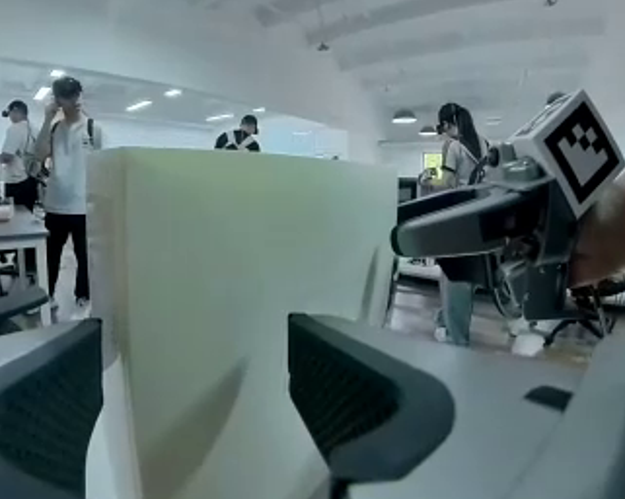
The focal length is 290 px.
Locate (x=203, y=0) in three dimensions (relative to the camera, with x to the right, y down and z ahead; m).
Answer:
(-1.196, -3.240, 2.817)

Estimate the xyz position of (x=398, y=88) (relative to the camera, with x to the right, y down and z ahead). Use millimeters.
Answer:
(2037, -3306, 6030)

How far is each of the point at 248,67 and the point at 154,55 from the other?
5.520ft

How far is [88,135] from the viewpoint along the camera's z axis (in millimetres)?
1342

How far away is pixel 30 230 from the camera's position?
0.994 meters

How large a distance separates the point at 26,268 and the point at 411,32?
20.798 ft

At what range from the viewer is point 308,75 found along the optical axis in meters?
5.308

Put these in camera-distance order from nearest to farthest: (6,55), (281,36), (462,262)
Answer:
(462,262) < (6,55) < (281,36)

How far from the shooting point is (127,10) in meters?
2.098

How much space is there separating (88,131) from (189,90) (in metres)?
2.325

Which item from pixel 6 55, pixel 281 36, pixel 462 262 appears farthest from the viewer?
pixel 281 36

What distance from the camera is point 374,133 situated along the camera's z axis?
6418mm

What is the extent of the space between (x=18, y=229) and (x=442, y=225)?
1685mm

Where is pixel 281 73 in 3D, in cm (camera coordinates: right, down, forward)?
(-38.1, -306.3, 464.5)

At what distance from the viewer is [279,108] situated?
4.865 metres

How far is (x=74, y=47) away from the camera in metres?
1.783

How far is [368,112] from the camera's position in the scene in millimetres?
6212

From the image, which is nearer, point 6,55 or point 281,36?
point 6,55

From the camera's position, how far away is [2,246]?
2.812ft

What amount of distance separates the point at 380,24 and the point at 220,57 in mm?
2638

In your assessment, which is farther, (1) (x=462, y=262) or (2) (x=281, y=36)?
(2) (x=281, y=36)

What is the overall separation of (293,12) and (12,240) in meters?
4.499
